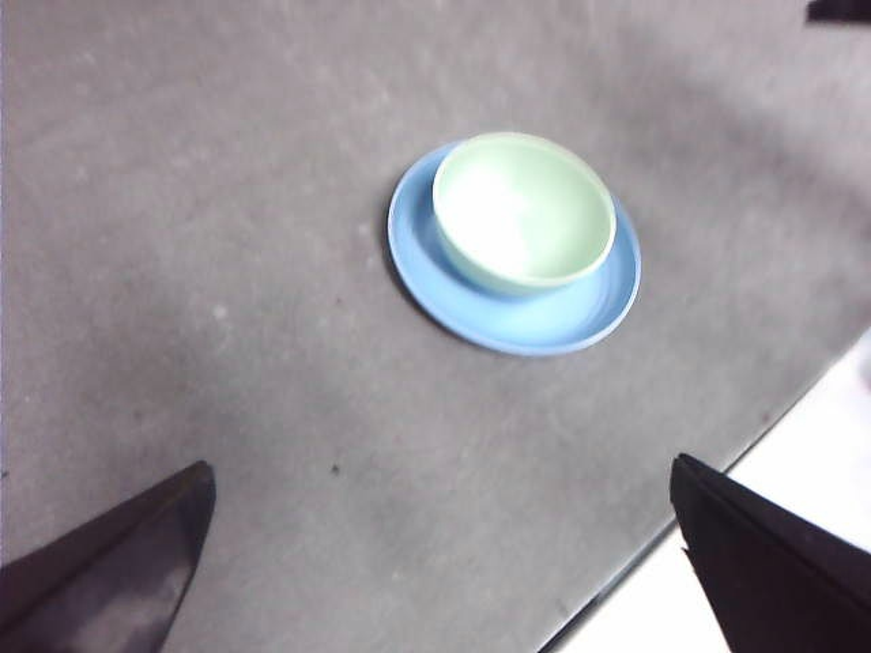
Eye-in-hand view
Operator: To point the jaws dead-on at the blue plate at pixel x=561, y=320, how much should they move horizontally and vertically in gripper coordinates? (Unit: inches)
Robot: Right 3.4 inches and down 3.4 inches.
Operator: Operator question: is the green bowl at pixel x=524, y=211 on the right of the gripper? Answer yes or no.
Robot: Yes.
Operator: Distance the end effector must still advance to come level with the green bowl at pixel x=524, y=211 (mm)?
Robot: 409 millimeters.
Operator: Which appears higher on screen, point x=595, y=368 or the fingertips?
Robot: Point x=595, y=368.
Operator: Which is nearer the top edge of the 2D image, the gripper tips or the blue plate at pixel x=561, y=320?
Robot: The blue plate at pixel x=561, y=320.
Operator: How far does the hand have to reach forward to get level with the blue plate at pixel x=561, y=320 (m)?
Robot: 0.334 meters.
